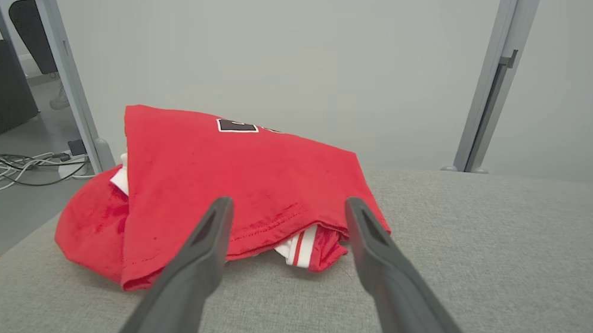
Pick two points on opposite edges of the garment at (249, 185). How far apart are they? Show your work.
Real size ≈ 28.2 cm
Edges: (69, 203), (363, 175)
Apparent size = √((363 − 69)² + (203 − 175)²) = 295 px
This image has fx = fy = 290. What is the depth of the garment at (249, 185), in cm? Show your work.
Depth = focal length × real size / apparent size = 290 × 28.2 / 295 = 27.7 cm
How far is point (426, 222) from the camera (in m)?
0.30
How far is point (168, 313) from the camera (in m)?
0.06
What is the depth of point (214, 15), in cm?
61.4
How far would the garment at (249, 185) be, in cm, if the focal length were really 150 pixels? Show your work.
Depth = focal length × real size / apparent size = 150 × 28.2 / 295 = 14.3 cm
